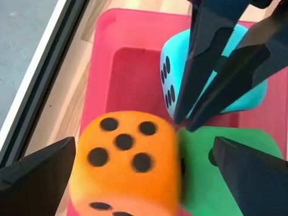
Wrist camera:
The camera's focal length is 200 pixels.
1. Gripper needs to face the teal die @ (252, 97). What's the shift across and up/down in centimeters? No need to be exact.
9cm right, 1cm up
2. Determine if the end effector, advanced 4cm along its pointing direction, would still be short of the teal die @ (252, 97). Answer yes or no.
yes
